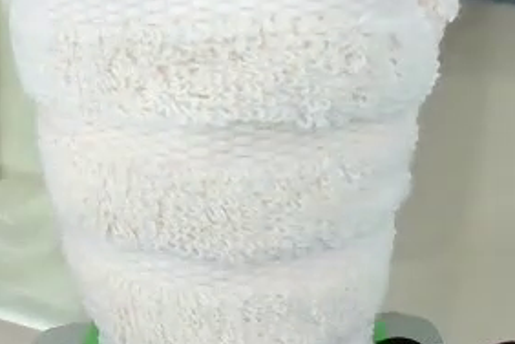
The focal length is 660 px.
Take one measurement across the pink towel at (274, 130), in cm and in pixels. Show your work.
Actual size ≈ 5.3 cm
Endpoints: (43, 159), (418, 112)
Size in the image = √((418 − 43)² + (159 − 112)²) = 378 px
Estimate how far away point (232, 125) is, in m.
0.079
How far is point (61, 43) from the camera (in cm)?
7.9
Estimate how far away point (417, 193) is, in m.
0.364
